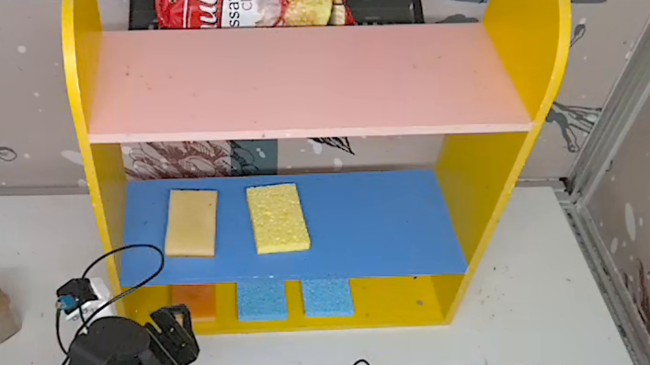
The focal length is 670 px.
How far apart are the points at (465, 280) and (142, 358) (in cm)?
55.6
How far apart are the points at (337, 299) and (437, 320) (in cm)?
15.8
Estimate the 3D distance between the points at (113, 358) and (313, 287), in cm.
54.2
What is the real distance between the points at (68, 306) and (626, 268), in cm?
95.3
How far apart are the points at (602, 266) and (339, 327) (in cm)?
51.4
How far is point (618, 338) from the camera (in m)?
1.03
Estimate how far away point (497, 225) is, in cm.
86.7
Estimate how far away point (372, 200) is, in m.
1.02
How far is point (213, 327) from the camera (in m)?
1.03
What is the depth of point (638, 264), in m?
1.10
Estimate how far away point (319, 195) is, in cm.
101.6
